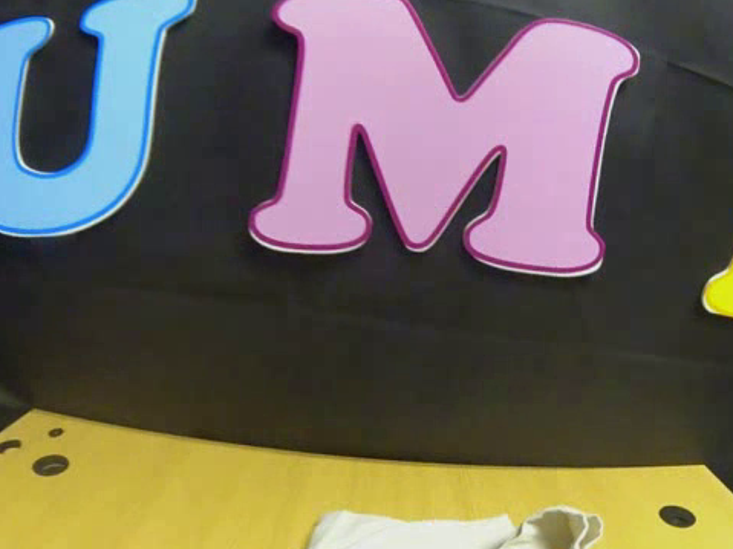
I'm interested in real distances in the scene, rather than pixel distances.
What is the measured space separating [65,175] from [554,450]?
0.71m

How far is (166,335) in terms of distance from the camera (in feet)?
1.75

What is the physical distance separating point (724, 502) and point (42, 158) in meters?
1.02

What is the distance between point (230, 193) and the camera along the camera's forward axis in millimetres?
461

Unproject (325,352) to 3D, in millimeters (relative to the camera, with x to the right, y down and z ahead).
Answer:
(-46, 97, 532)

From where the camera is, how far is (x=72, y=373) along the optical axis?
1.898 feet

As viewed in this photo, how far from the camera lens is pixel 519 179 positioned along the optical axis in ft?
1.44

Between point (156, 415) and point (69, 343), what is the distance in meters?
0.16

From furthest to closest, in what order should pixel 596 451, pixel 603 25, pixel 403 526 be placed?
1. pixel 596 451
2. pixel 403 526
3. pixel 603 25

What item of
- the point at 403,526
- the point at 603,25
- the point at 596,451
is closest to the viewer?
the point at 603,25

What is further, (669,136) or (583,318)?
(583,318)

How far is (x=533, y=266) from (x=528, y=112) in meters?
0.17

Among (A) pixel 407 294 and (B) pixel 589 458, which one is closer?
(A) pixel 407 294

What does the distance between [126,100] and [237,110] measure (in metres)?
0.12

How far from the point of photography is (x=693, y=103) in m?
0.40

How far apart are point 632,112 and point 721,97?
123mm

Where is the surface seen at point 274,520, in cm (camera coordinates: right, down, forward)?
(-11.0, 30.8, 47.9)

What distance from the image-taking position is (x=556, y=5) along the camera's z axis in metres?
0.38

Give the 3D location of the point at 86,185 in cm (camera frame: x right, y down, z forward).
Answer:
(-29.3, -11.7, 45.1)

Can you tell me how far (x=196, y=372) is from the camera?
557mm

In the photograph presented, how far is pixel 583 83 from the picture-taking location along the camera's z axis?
0.40 metres

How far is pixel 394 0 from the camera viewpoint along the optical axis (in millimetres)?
392

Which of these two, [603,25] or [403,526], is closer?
[603,25]
